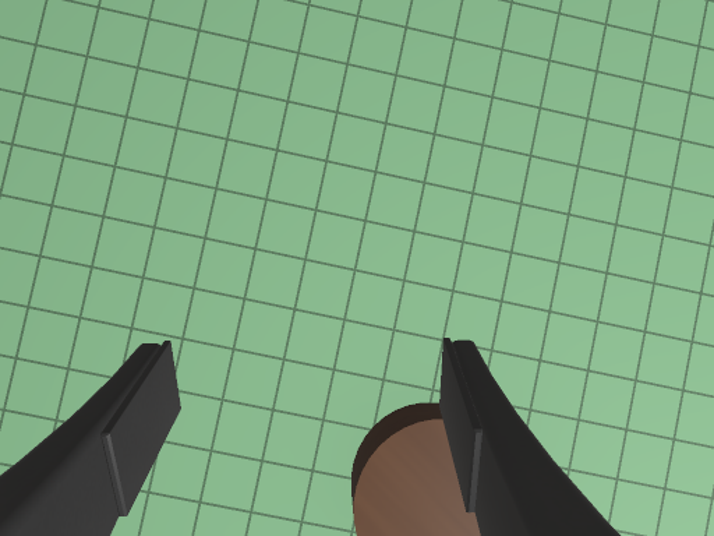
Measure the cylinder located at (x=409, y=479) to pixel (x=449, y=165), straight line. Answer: 9.5 cm
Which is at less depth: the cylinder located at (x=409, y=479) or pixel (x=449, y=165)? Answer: the cylinder located at (x=409, y=479)
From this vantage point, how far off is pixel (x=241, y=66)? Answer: 16.4 cm
